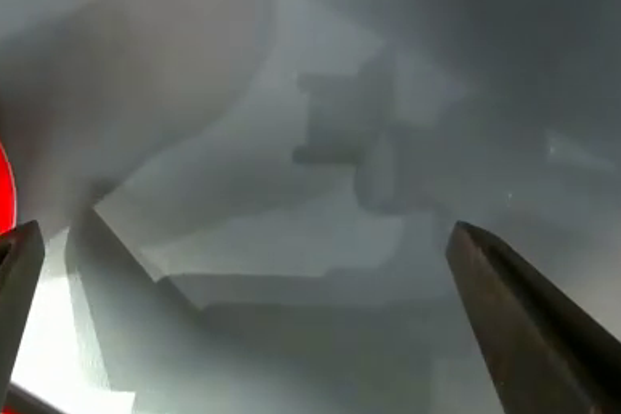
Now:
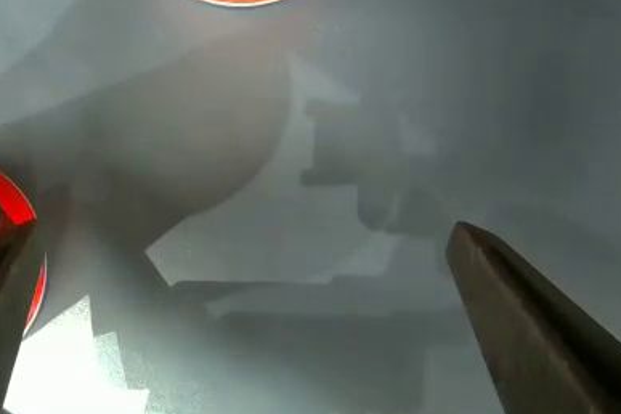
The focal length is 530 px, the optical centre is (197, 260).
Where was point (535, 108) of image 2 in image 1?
[542, 26]
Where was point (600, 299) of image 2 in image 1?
[612, 231]
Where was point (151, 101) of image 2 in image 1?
[127, 27]
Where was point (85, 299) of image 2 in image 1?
[60, 239]
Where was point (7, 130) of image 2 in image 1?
out of view
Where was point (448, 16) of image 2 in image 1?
out of view
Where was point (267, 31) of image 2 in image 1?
out of view
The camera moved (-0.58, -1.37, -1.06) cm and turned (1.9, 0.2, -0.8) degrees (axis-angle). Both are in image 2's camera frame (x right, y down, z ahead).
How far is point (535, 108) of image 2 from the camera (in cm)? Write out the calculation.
In image 1: (542, 26)
Lens distortion: too large to triangulate
Estimated depth ≈ 16.5 cm
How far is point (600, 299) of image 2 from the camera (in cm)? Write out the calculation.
In image 1: (612, 231)
Lens distortion: too large to triangulate
Estimated depth ≈ 16.0 cm
